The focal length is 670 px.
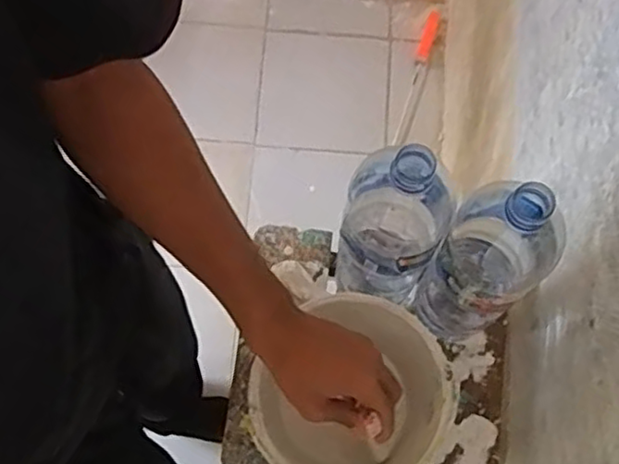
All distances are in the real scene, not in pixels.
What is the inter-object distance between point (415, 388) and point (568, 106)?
0.385 metres

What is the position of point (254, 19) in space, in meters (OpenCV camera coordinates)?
(-0.138, -0.533, 1.757)

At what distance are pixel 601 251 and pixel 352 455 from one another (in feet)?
1.065

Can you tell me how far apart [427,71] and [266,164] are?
46.6 cm

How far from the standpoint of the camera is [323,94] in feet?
5.573

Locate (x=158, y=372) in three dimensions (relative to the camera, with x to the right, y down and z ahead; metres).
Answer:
(-0.168, 0.157, 0.735)

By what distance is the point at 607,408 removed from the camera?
0.556 m

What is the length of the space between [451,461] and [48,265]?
48.3 cm

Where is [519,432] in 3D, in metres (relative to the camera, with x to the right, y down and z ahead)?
(0.253, 0.241, 0.783)

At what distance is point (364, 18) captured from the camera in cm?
174.3

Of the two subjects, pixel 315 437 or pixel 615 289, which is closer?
pixel 615 289

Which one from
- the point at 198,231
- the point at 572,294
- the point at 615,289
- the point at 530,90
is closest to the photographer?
the point at 198,231

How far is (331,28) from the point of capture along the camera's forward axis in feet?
5.759

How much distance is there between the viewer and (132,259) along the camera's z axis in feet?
1.868

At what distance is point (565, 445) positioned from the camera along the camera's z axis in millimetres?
625

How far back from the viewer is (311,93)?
5.579 feet

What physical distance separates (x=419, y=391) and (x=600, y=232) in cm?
22.9

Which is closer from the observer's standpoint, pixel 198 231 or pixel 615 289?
pixel 198 231

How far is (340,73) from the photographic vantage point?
1.720m

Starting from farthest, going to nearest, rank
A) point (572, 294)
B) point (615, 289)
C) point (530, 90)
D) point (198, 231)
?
1. point (530, 90)
2. point (572, 294)
3. point (615, 289)
4. point (198, 231)

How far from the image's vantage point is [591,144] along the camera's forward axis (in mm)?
695

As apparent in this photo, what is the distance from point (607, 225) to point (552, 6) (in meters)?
0.414

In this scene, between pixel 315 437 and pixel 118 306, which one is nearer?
pixel 118 306
